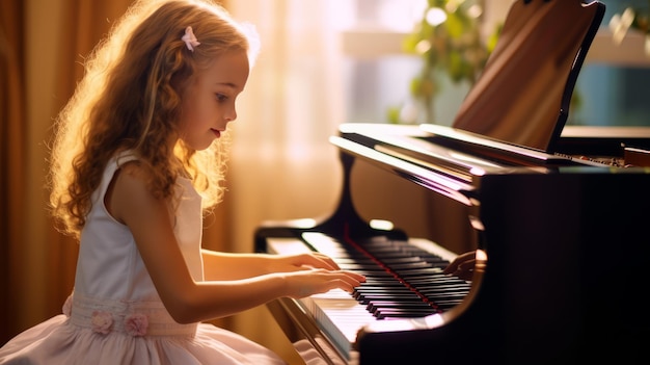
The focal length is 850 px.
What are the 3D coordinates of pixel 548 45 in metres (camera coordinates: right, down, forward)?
(0.53, -0.33, 2.02)

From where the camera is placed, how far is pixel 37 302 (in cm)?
314

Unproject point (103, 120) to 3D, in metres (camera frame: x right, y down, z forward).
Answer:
(-0.46, -0.13, 1.78)

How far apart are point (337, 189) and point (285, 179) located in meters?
0.22

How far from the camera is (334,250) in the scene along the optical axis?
220cm

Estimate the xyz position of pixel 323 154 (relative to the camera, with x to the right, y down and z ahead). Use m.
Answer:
(-0.01, -0.11, 3.32)

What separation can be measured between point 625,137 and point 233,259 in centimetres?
108

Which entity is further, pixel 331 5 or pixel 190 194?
pixel 331 5

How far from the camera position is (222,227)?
128 inches

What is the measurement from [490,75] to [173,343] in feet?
3.67

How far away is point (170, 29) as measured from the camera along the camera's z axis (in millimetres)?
1777

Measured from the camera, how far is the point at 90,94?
1.89m

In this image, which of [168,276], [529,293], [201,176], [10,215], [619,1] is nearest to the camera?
[529,293]

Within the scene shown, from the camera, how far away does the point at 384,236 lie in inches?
92.5

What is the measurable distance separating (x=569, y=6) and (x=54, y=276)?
2.08 meters

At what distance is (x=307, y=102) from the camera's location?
328cm

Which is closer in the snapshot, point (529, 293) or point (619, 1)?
point (529, 293)

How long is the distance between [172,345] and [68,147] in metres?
0.54

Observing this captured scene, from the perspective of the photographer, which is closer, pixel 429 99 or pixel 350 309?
pixel 350 309

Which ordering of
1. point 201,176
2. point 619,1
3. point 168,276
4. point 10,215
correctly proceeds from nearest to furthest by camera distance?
point 168,276 → point 201,176 → point 10,215 → point 619,1

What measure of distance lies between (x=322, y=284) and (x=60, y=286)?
1.77m

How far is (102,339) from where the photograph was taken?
5.51 feet

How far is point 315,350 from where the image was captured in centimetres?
173
